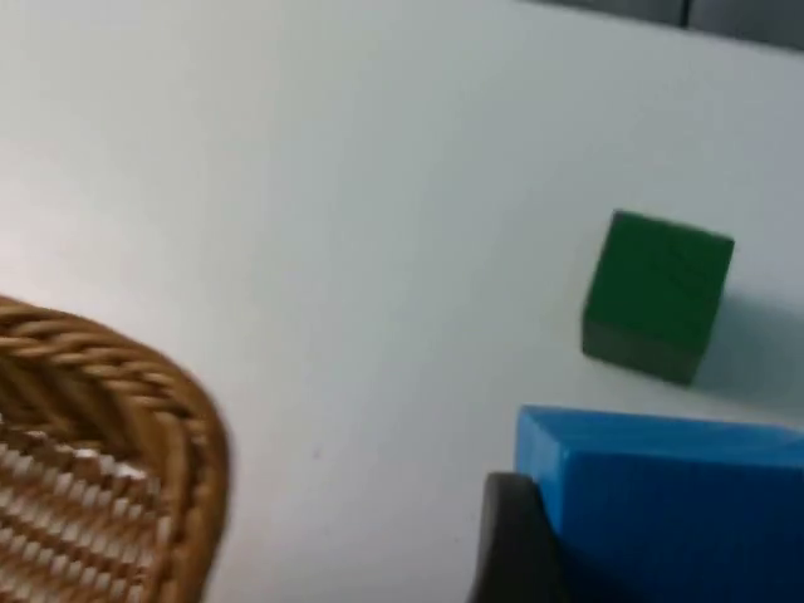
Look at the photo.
Q1. what length is the green cube at pixel 656,295
(in inches) Round it. Format: JSON
A1. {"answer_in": 3}

Q2. check: width of the green cube at pixel 656,295 < 3.9 inches? Format: JSON
A2. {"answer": true}

Q3. Please tell me the depth of the green cube at pixel 656,295 as seen from the camera. (in inches) Round it. Format: JSON
A3. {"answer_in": 12}

